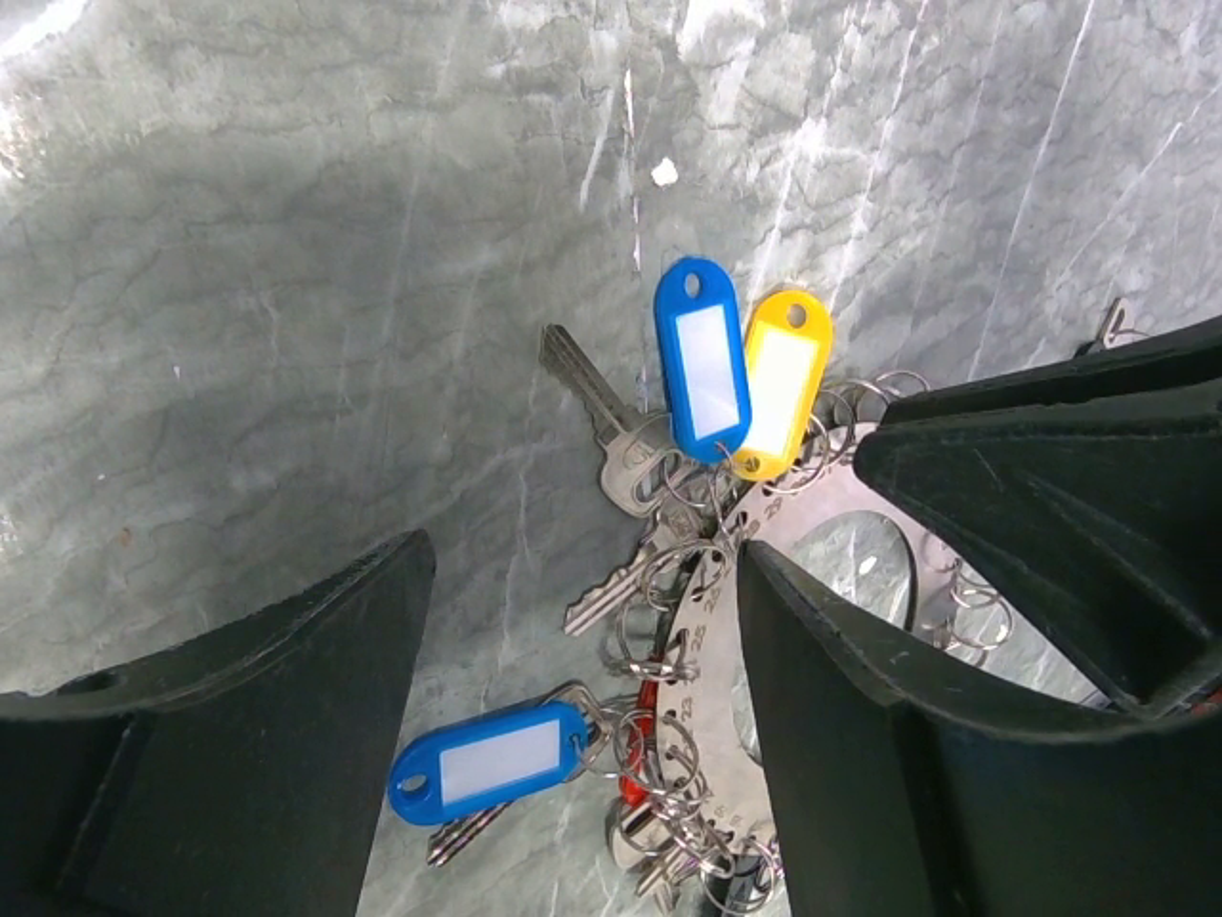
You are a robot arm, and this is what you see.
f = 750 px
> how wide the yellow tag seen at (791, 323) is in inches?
0.7 inches
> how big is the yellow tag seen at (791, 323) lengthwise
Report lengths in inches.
1.9 inches
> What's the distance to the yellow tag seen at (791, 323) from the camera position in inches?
7.5 inches
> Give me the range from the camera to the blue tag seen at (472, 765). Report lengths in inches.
6.7 inches
